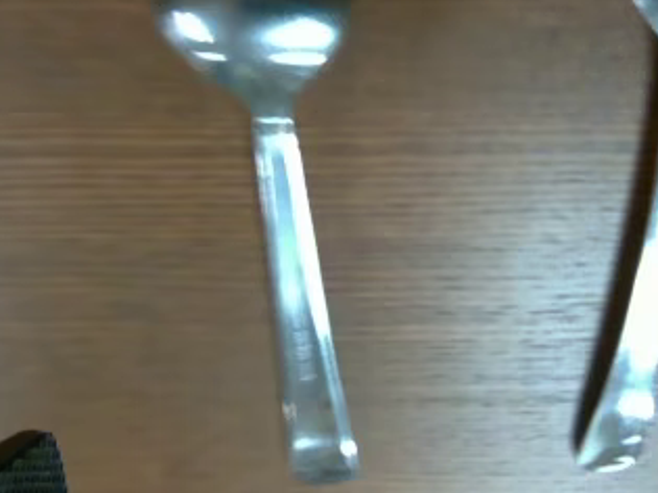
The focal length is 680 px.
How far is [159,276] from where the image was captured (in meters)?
0.180

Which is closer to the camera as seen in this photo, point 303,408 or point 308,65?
point 308,65

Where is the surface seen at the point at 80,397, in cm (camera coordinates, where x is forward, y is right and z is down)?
(20.2, -7.1, 4.3)

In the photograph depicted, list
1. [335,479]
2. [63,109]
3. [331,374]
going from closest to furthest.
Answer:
[63,109] → [331,374] → [335,479]

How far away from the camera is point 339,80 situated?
0.495 ft

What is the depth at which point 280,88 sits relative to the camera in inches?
5.86

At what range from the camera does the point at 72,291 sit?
184mm

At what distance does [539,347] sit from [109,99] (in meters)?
0.127

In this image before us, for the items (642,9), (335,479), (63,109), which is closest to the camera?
(642,9)

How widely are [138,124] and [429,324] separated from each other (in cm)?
8.9

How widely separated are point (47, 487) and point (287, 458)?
0.120m

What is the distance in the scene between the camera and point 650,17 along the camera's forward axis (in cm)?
13.4

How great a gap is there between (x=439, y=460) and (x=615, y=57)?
0.127 meters

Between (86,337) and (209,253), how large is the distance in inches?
1.78

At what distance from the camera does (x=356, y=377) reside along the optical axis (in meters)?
0.192

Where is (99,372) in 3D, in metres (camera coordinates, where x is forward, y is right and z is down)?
(0.197, -0.064, 0.035)

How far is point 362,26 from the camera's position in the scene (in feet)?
0.475

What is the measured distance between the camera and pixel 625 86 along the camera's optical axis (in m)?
0.147

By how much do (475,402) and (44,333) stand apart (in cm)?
12.1

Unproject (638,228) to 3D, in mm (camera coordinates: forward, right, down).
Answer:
(164, 78, -4)

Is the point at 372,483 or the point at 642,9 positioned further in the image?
the point at 372,483

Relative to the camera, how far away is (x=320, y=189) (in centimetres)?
16.4

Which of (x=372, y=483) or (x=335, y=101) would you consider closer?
(x=335, y=101)
